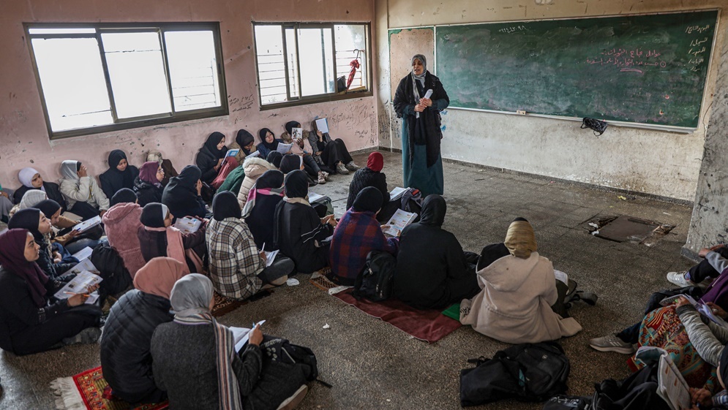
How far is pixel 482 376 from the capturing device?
284 centimetres

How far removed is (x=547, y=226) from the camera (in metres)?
5.38

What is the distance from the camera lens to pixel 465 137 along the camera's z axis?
8102 millimetres

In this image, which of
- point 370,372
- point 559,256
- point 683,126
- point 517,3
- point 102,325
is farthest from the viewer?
point 517,3

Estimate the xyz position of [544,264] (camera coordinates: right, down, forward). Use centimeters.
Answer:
(116, 39, 315)

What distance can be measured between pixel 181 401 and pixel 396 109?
14.7 feet

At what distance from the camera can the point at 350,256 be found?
398 cm

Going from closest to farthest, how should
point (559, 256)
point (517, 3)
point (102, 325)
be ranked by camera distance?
point (102, 325)
point (559, 256)
point (517, 3)

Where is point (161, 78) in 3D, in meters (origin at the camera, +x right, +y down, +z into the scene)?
(-2.81, -1.75, 6.79)

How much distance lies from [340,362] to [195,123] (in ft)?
16.6

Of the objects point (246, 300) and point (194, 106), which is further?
point (194, 106)

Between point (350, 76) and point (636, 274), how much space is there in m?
6.13

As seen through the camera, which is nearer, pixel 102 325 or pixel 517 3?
pixel 102 325

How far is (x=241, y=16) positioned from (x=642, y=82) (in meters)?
5.53

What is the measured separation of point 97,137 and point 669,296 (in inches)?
252

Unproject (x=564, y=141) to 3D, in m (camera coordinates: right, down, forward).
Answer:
(2.79, -0.89, 6.81)

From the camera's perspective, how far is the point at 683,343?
8.59 ft

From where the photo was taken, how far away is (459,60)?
7.77m

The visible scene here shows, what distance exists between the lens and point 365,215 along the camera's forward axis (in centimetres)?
394

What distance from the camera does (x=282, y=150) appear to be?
7.07 m

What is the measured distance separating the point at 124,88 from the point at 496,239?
5118mm

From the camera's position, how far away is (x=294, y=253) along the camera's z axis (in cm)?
426

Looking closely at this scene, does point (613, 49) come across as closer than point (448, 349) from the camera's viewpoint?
No
